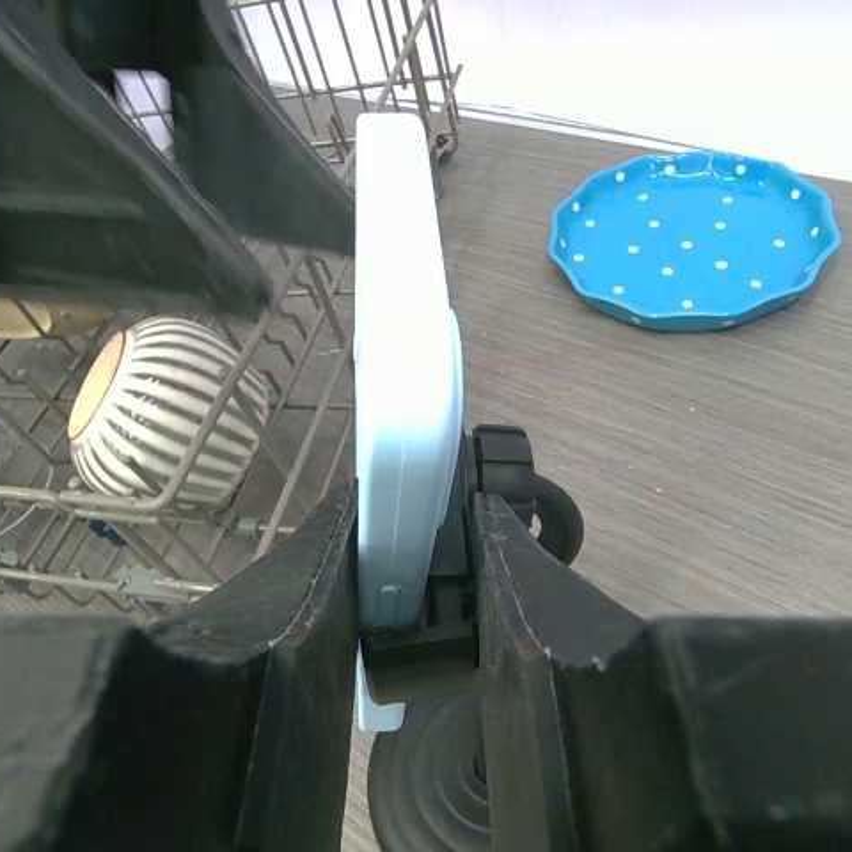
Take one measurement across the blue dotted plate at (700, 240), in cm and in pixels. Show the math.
Physical size ≈ 19.2 cm
Opposite edges: (551, 253), (838, 229)
Size in the image = sqrt((838 - 551)^2 + (253 - 229)^2) = 288 px
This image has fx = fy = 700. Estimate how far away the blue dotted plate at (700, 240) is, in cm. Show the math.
Depth = focal length * physical size / size in the image = 700 * 19.2 / 288 = 46.7 cm
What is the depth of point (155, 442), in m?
0.322
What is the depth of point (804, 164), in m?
0.573
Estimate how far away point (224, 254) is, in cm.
16.8
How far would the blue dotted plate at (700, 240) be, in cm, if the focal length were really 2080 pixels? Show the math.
Depth = focal length * physical size / size in the image = 2080 * 19.2 / 288 = 138.7 cm
